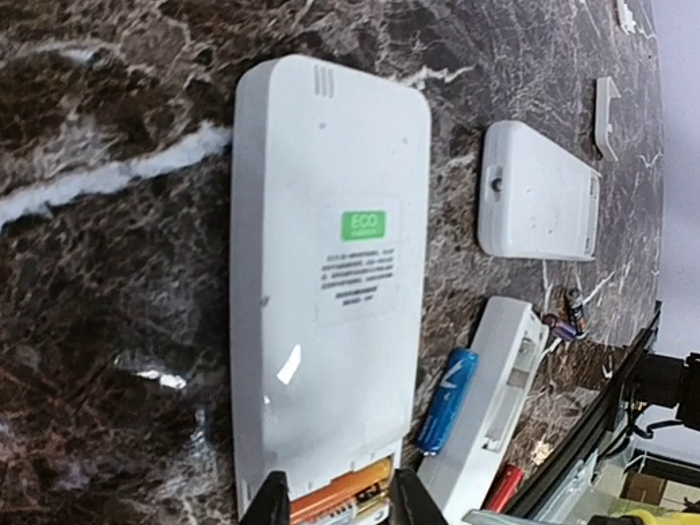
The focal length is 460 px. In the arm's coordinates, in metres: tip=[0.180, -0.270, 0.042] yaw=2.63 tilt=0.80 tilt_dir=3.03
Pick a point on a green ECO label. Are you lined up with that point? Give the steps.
Green ECO label: pixel (364, 224)
Where the gripper would land if lowered vertically: (296, 461)
Gap right in the picture ≈ 0.022 m
Gap up in the picture ≈ 0.056 m
Picture right, in the arm's axes = (cos(yaw), sin(yaw)) = (cos(2.63), sin(2.63)) = (-0.872, 0.490)
Picture up, in the arm's axes = (-sin(yaw), cos(yaw)) = (-0.490, -0.872)
Move = gap right × picture right + gap up × picture up = 0.022 × (-0.872, 0.490) + 0.056 × (-0.490, -0.872) = (-0.047, -0.038) m
Goal = tip + move = (0.180, -0.270) + (-0.047, -0.038) = (0.133, -0.308) m
Length of the move = √((-0.047)² + (-0.038)²) = 0.060 m
Lined up (within 0.02 m)? 0.060 ≥ 0.02, so no
